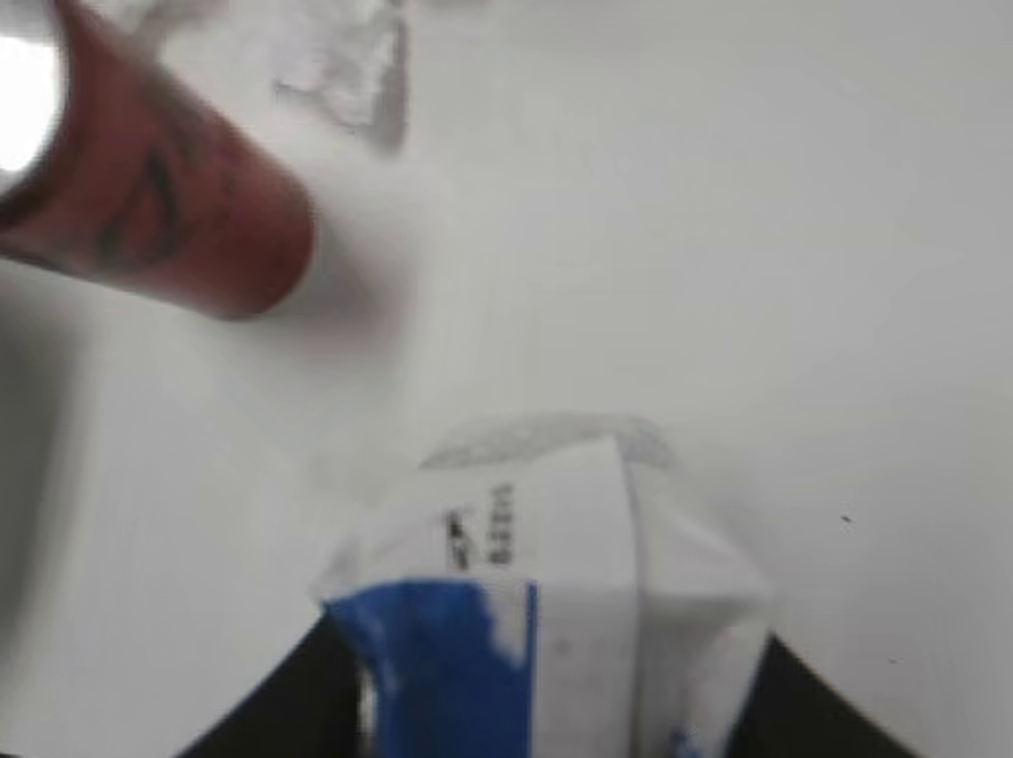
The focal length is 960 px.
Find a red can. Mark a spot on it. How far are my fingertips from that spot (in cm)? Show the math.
Where the fingertips would meet: at (537, 636), depth: about 12.1 cm
Red can: at (69, 157), depth: about 17.0 cm
Forward = object depth - fingertip depth = 17.0 - 12.1 = 4.9 cm
Right of the fingertips: about -8.3 cm
Down from the fingertips: about -7.4 cm
Total distance = sqrt(forward^2 + right^2 + down^2) = sqrt(4.9^2 + (-8.3)^2 + (-7.4)^2) = 12.2 cm
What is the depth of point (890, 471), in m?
0.296
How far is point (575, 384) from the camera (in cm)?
30.1
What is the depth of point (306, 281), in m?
0.304
